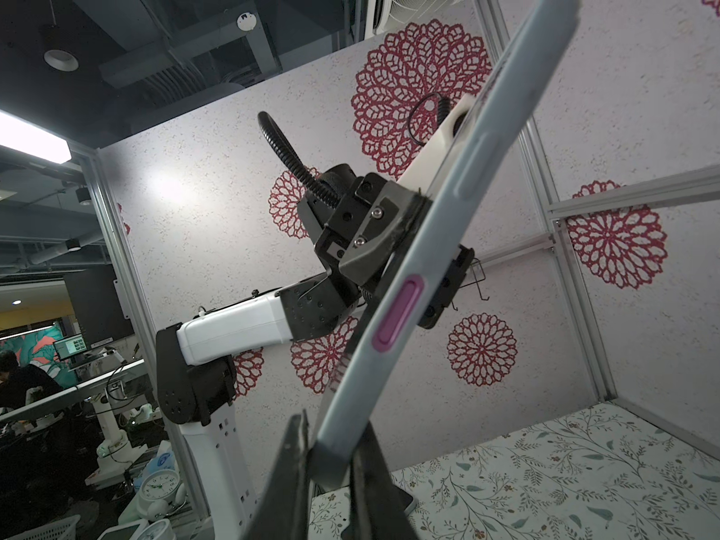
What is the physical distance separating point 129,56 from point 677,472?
3341 mm

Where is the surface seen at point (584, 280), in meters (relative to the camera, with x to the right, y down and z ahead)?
(0.513, 0.021, 0.755)

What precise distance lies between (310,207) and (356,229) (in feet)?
0.33

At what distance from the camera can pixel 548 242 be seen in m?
0.76

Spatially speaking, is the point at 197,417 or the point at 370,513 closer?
the point at 370,513

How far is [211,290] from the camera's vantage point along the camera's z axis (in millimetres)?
742

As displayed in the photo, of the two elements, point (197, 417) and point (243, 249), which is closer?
point (197, 417)

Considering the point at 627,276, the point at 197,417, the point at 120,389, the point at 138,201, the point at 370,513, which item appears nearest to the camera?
the point at 370,513

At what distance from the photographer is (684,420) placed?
2.050 feet

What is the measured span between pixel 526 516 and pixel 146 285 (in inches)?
36.00

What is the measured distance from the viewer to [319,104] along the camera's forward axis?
732 millimetres

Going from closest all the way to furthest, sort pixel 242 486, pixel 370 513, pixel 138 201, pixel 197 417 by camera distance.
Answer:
pixel 370 513
pixel 197 417
pixel 242 486
pixel 138 201

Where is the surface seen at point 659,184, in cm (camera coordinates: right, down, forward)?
(44.9, -12.2, 50.2)

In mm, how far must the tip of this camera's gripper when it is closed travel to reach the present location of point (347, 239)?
139

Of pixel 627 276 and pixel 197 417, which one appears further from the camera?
pixel 627 276

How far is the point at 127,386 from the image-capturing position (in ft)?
2.82

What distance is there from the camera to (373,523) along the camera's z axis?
60mm

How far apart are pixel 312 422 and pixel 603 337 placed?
28.05 inches

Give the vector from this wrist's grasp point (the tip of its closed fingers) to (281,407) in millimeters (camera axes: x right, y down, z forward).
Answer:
(-196, 282, 670)

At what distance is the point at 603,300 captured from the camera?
0.72m

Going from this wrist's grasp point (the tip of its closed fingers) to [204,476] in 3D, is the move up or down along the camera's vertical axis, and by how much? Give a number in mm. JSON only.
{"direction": "down", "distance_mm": 234}

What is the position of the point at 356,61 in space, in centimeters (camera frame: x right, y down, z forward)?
(-1.3, -48.2, 73.4)

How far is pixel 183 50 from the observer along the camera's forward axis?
2.19 m

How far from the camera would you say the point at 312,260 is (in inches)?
29.67

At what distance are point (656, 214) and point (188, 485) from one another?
1.10 meters

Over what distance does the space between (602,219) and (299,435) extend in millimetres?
772

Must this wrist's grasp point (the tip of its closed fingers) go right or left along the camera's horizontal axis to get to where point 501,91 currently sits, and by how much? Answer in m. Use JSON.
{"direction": "right", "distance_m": 0.043}
